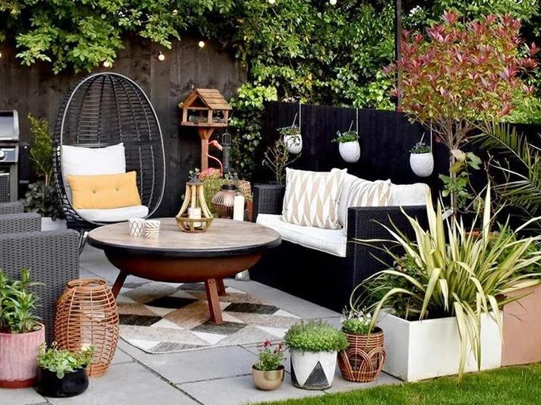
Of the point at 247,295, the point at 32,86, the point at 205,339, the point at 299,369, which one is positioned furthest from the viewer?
the point at 32,86

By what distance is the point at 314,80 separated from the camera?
10.4m

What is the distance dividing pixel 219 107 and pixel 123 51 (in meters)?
1.06

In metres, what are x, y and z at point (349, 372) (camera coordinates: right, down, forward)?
(0.38, 0.83, 4.79)

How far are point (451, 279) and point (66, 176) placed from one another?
412 cm

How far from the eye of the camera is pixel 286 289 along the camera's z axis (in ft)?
22.9

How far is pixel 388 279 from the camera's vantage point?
5.42 meters

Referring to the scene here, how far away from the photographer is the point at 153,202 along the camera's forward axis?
899 centimetres

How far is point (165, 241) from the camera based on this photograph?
599cm

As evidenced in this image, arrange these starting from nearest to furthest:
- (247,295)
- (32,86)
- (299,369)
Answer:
(299,369), (247,295), (32,86)

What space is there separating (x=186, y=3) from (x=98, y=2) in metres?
0.85

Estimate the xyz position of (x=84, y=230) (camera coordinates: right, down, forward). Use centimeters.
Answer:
(-146, 22, 787)

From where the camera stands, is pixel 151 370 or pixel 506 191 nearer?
pixel 151 370

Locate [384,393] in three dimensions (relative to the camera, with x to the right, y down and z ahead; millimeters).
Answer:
(531, 892, 4604)

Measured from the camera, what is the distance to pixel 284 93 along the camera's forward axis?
33.2ft

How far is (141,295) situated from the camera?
6758 millimetres

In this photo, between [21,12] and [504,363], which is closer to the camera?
[504,363]

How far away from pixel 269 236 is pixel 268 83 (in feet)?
13.4

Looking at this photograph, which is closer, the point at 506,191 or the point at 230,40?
the point at 506,191

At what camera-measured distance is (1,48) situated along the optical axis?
9.05 metres

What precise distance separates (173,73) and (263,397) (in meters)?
5.68

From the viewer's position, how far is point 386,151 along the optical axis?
7.41 m

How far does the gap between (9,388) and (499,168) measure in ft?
10.1
